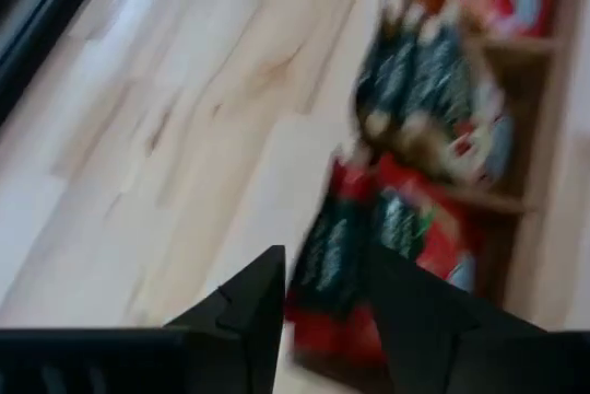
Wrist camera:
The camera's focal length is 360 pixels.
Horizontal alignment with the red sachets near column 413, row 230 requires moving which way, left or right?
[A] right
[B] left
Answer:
[A] right
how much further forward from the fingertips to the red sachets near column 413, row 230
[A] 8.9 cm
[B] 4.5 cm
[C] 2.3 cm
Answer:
[C] 2.3 cm
